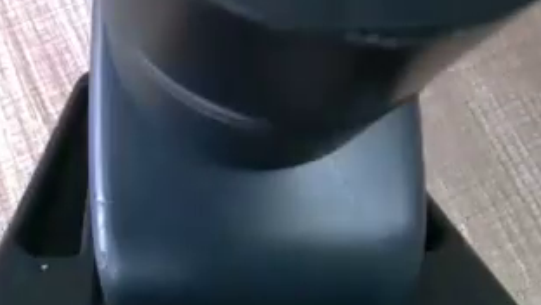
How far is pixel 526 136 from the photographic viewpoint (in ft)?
0.632

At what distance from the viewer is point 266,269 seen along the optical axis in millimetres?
71

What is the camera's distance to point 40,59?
0.159 meters

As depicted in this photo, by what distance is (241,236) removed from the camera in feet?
0.231

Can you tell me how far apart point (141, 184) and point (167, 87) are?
0.019m

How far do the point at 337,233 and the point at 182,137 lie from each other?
0.89 inches

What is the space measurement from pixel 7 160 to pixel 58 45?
0.124 feet

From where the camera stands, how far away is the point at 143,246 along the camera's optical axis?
0.068 m

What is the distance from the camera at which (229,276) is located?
70mm

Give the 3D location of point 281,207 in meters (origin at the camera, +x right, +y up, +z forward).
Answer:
(0.001, -0.007, 0.071)

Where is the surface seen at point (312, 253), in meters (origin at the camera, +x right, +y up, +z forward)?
(0.005, -0.012, 0.072)

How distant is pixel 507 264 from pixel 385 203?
4.93 inches

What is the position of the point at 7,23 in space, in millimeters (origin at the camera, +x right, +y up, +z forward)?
(-79, 39, 158)

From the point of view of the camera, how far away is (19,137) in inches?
6.06

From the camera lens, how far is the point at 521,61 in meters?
0.197

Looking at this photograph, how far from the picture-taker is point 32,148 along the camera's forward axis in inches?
6.07
